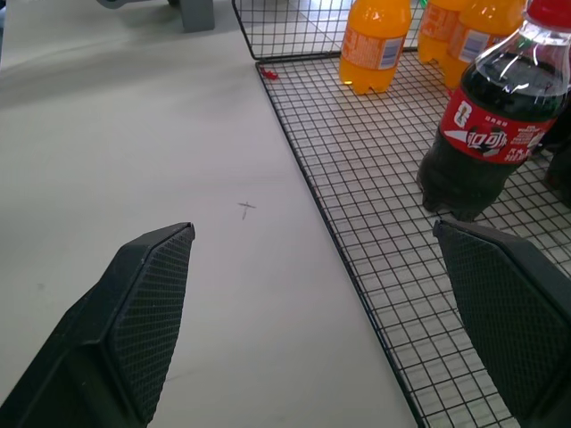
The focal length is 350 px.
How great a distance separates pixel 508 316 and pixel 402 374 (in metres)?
0.152

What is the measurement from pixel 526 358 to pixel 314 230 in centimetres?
20.3

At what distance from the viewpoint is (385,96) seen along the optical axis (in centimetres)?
39.5

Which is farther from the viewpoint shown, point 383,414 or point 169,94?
point 169,94

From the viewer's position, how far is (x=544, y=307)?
0.061 meters

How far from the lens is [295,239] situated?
0.852 ft

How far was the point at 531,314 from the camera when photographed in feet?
0.209

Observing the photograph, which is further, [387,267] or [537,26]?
[387,267]

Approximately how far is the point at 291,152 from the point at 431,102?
0.186 m

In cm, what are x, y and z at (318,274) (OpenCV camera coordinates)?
(2.5, 4.2, 24.2)

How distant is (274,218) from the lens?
0.887 feet

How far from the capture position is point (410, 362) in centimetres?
20.6

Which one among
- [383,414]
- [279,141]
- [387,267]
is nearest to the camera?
[383,414]

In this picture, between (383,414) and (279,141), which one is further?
(279,141)

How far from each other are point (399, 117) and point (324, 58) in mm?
139

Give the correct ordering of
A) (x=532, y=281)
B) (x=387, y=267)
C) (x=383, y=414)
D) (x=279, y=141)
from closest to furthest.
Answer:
(x=532, y=281)
(x=383, y=414)
(x=387, y=267)
(x=279, y=141)

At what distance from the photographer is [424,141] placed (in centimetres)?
34.7

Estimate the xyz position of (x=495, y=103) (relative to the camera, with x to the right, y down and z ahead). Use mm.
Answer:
(128, -66, 210)

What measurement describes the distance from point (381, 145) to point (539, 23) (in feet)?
0.519

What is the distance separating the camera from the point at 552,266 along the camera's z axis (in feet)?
0.219

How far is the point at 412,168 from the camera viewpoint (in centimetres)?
32.1

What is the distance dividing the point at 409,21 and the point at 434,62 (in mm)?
131

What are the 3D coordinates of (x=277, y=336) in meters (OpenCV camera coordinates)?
(-0.003, 0.075, 0.212)
